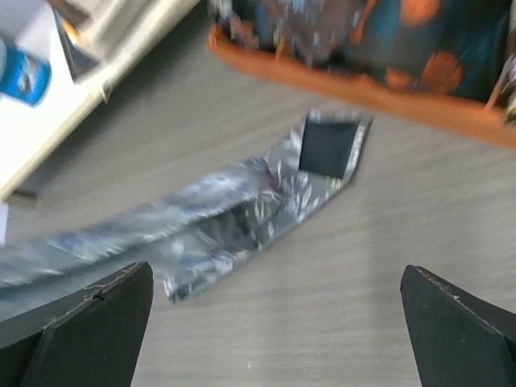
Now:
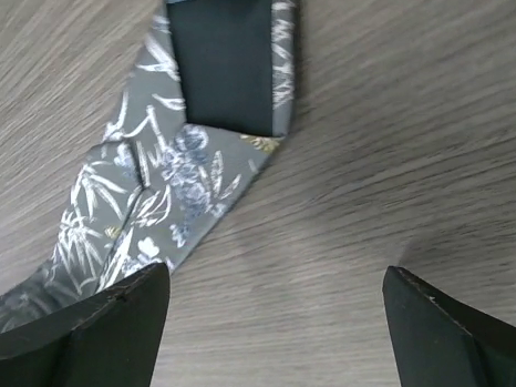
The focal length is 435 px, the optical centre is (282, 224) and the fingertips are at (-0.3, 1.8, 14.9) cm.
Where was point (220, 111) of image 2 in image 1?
[317, 166]
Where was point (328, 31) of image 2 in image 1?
[379, 147]
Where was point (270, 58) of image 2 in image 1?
[349, 149]
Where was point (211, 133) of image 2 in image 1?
[310, 175]
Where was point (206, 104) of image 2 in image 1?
[311, 162]
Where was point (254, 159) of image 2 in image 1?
[329, 191]
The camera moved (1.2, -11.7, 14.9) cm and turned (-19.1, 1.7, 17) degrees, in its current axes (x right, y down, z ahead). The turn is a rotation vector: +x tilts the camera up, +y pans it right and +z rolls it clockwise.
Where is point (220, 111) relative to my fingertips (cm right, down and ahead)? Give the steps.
Same point in image 1: (317, 166)
Lens distortion: small
Without the rotation = (317, 166) rotated by (19.1, -1.7, -17) degrees = (264, 1)
Shift in y = 1 − 111 = -110 px
Pixels from centre = 1 − 224 = -223 px
Depth = (focal length × move down − pixels from centre × move ahead) / shift = (435 × (-11.7) − (-223) × 14.9) / (-110) = (-5089.5 − (-3322.7)) / (-110) = -1766.8 / (-110) = 16.1 cm
Right of the camera = (x − centre x) × depth / focal length = (220 − 282) × 16.1 / 435 = -2.3 cm
Down from the camera = (y − centre y) × depth / focal length = (111 − 224) × 16.1 / 435 = -4.2 cm
Offset = (right, down, depth) − fingertips = (-2.3, -4.2, 16.1) − (-0.3, 1.8, 14.9) = (-2.0, -6.0, 1.2) cm
Between the fingers? no
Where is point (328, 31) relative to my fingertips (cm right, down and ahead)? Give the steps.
Same point in image 1: (379, 147)
Lens distortion: small
Without the rotation = (379, 147) rotated by (19.1, -1.7, -17) degrees = (324, -43)
Shift in y = -43 − 31 = -74 px
Pixels from centre = -43 − 224 = -267 px
Depth = (focal length × move down − pixels from centre × move ahead) / shift = (435 × (-11.7) − (-267) × 14.9) / (-74) = (-5089.5 − (-3978.3)) / (-74) = -1111.2 / (-74) = 15.0 cm
Right of the camera = (x − centre x) × depth / focal length = (328 − 282) × 15.0 / 435 = 1.6 cm
Down from the camera = (y − centre y) × depth / focal length = (31 − 224) × 15.0 / 435 = -6.7 cm
Offset = (right, down, depth) − fingertips = (1.6, -6.7, 15.0) − (-0.3, 1.8, 14.9) = (1.9, -8.5, 0.1) cm
Between the fingers? no
